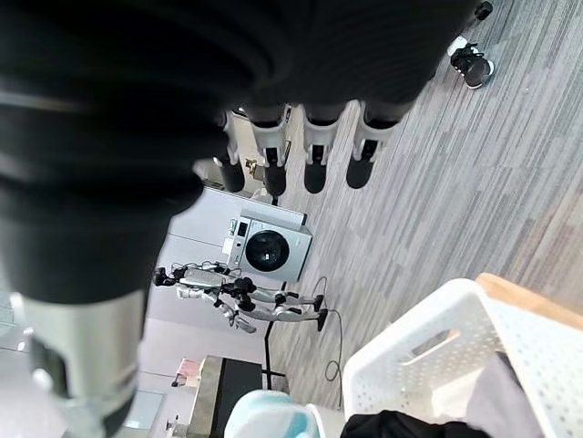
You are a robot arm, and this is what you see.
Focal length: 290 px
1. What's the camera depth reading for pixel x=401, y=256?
About 1.079m
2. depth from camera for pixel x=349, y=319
About 1.333m
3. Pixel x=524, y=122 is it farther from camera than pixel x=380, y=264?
No
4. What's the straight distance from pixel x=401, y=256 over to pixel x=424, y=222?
About 0.152m
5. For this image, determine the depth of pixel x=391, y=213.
About 1.223m
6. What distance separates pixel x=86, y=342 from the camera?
About 0.067m
